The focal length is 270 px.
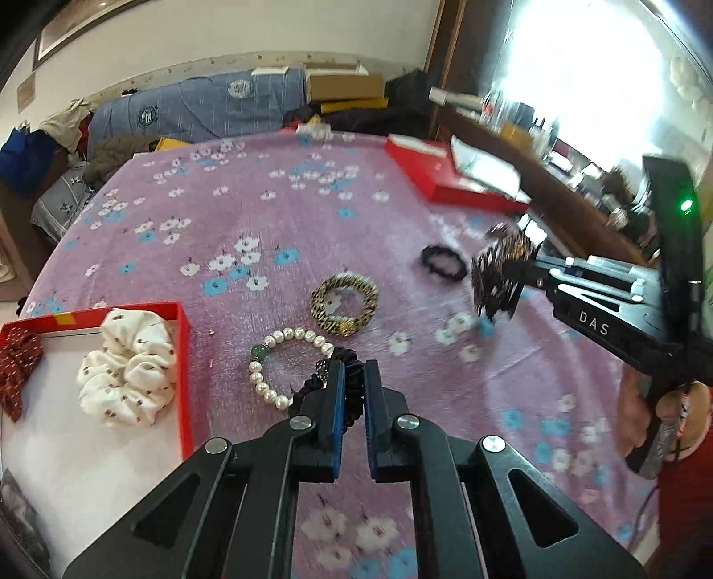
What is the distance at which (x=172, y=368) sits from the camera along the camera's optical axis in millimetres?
154

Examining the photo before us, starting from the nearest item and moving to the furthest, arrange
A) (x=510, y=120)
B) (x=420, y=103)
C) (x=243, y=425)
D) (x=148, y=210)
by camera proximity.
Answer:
(x=243, y=425) < (x=148, y=210) < (x=510, y=120) < (x=420, y=103)

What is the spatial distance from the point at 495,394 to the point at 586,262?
0.138 meters

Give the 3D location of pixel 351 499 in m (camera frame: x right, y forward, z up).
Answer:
(-0.002, 0.140, -0.128)

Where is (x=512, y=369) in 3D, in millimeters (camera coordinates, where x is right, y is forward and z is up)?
(150, 223, -68)

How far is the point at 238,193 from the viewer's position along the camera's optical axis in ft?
1.114

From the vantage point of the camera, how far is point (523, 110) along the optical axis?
25.40 inches

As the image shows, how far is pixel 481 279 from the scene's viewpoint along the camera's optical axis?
21.6cm

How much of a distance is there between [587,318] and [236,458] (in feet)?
0.511

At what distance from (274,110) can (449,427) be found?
1.528 meters

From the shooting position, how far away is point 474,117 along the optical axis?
76.5 centimetres

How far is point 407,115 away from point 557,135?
723mm

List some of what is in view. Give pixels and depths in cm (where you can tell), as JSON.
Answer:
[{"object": "red box lid", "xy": [450, 178], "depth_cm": 40.2}, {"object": "black hair tie", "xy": [444, 263]}, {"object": "white scrunchie", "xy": [127, 372], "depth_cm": 13.4}, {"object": "gold-black bracelet", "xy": [346, 303]}, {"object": "pearl bracelet", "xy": [272, 370]}, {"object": "black scrunchie", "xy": [352, 361]}]

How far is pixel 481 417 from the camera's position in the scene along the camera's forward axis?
0.618 ft

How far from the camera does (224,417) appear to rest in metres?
0.160

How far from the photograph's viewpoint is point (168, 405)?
0.151 m

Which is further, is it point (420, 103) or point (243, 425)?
point (420, 103)

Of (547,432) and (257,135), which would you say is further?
(257,135)
